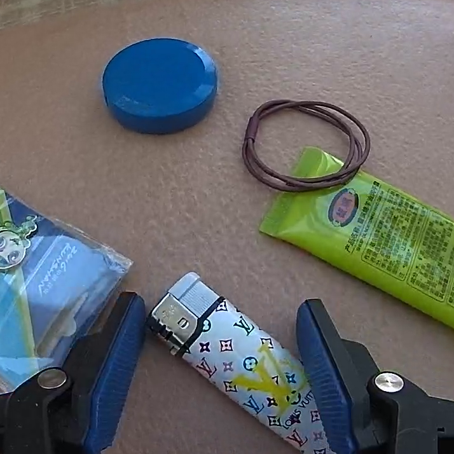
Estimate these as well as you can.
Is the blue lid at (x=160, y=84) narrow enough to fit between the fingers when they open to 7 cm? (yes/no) Yes.
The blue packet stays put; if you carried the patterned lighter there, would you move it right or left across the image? Left.
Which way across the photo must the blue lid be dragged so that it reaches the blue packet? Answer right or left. Left.
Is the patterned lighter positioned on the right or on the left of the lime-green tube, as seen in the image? Left.
